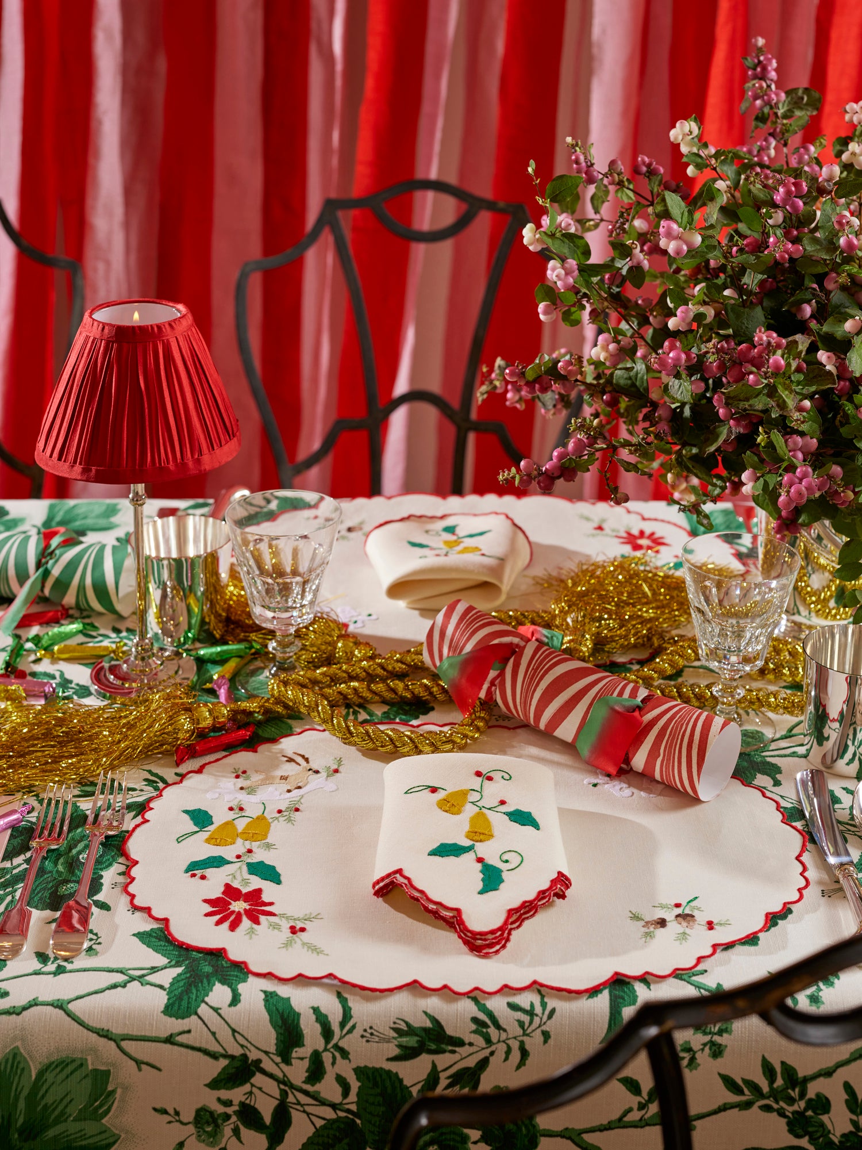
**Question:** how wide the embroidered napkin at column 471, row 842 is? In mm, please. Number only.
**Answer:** 127

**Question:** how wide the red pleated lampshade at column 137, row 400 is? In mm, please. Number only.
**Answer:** 137

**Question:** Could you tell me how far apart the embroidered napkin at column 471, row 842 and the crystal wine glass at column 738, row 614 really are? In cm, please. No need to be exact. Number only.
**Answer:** 28

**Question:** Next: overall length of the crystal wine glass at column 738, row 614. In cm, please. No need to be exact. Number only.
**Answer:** 16

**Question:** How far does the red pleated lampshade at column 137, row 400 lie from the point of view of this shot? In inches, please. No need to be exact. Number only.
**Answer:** 45

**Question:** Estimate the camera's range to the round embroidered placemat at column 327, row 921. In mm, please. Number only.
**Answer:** 1016

